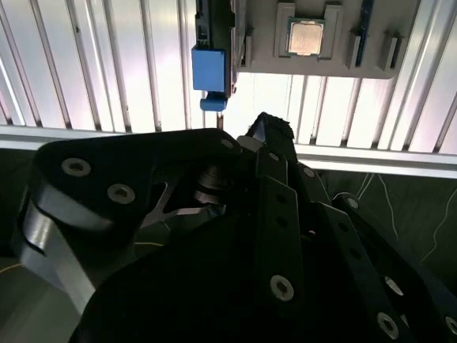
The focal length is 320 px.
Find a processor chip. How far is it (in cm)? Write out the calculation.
Position in the image: (306, 32)
Opposite edges: (304, 54), (307, 19)
Size in pixels = sqrt((307 - 304)**2 + (54 - 19)**2) = 35 px
Physical size ~ 3.4 cm
Distance = focal length * physical size / size in pixels = 320 * 3.4 / 35 = 31.1 cm
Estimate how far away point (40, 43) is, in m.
0.356
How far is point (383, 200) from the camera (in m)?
1.510
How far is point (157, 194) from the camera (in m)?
0.094
